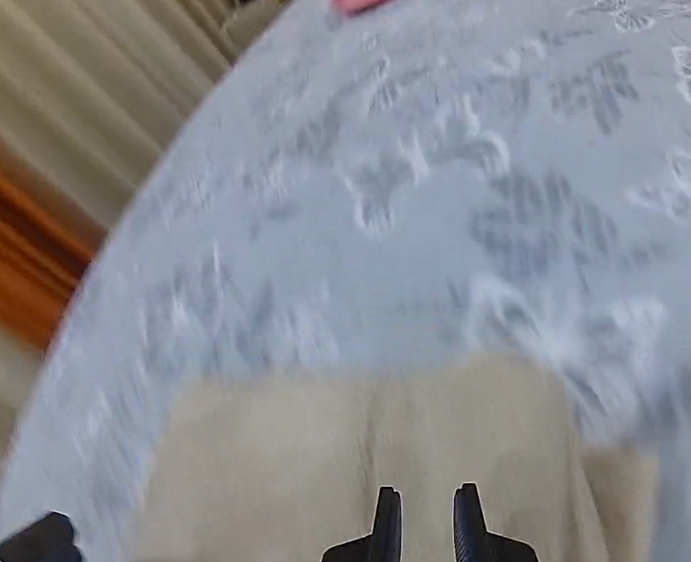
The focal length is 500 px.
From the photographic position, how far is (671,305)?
21.7 centimetres

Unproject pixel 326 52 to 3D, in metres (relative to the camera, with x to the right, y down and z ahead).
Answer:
(-0.043, -0.377, 0.763)

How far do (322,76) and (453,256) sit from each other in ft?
1.552

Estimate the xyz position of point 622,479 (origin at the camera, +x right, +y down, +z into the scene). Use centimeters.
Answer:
(10.8, 7.5, 16.2)

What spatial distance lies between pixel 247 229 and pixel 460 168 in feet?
0.738

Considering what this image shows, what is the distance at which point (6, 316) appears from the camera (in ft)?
3.576

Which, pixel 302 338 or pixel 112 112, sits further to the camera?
pixel 112 112

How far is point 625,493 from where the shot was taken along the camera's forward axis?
0.157 meters

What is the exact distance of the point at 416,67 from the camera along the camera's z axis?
1.798 ft

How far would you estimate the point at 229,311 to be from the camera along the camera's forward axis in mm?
427

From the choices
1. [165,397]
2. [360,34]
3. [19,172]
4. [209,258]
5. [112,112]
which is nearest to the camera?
[165,397]

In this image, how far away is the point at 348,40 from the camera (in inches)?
29.41

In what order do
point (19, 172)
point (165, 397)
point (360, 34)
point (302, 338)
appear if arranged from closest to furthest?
point (302, 338) → point (165, 397) → point (360, 34) → point (19, 172)

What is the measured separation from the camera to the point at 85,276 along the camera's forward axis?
128.9cm

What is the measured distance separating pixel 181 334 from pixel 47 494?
0.843ft

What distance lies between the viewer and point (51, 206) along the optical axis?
123.9 centimetres

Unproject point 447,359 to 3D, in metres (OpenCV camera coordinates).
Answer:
(0.057, 0.043, 0.274)

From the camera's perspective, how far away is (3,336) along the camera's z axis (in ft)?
3.531

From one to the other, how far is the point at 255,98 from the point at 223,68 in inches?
49.57

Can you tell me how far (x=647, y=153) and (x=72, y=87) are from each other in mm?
1590

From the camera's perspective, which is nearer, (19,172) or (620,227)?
(620,227)

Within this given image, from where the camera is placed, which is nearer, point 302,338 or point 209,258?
point 302,338

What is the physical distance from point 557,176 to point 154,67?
1.690 metres
